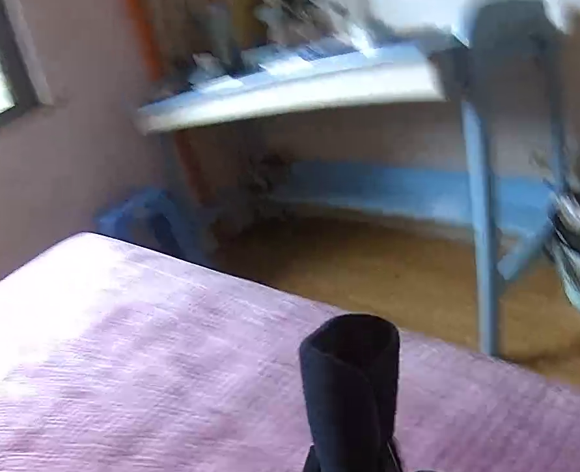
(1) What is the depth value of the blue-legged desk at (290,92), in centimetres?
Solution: 125.0
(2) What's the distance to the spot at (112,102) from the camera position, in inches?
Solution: 79.9
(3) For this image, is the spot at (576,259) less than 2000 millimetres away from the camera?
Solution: yes
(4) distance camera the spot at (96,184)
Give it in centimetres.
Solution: 202.0
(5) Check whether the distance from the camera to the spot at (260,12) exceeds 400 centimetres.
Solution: no
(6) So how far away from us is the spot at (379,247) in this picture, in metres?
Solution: 1.842
